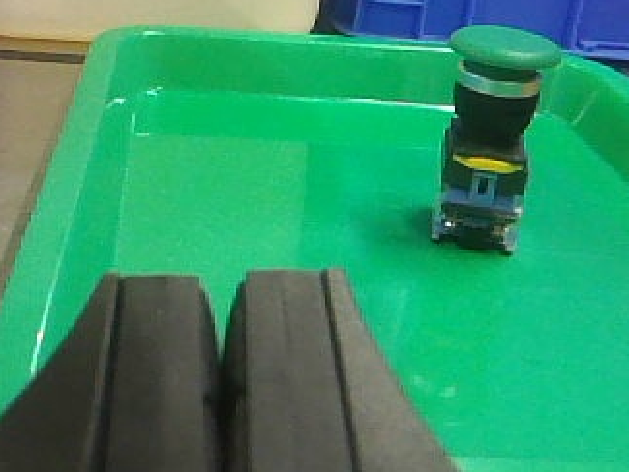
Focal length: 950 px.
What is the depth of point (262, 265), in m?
0.328
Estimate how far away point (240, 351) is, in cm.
9.2
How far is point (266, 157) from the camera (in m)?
0.413
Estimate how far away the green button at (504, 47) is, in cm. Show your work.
Real span ≈ 3.6 cm
Edges: (451, 47), (558, 47)
Apparent span = 558 - 451 = 107 px
Depth = focal length × real span / apparent span = 950 × 3.6 / 107 = 32.0 cm
